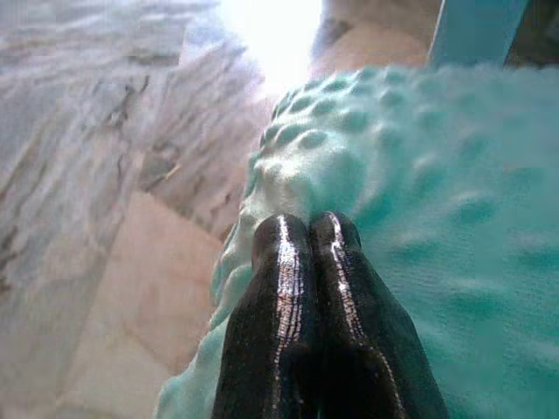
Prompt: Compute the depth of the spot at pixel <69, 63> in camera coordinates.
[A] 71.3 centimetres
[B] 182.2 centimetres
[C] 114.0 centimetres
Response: [C]

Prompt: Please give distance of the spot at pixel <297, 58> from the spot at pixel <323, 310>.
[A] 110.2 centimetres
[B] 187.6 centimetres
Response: [A]

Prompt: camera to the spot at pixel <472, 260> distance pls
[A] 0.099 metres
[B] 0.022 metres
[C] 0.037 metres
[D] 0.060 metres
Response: [A]

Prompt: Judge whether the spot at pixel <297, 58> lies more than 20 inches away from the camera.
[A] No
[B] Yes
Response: [B]

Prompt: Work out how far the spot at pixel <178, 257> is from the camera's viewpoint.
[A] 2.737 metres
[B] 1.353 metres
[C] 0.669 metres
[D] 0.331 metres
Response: [C]

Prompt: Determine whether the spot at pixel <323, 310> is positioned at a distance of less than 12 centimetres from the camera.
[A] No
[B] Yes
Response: [B]

